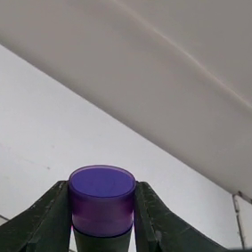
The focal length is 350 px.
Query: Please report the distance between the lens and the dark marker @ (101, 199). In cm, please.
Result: 12.5 centimetres.
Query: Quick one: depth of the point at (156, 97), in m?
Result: About 0.544 metres.
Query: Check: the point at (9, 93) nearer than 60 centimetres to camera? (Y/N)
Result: Y
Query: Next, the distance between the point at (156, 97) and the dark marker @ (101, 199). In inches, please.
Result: I get 16.9 inches.
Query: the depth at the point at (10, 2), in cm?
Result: Looks like 49.1 centimetres.
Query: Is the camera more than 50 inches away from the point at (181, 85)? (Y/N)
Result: N
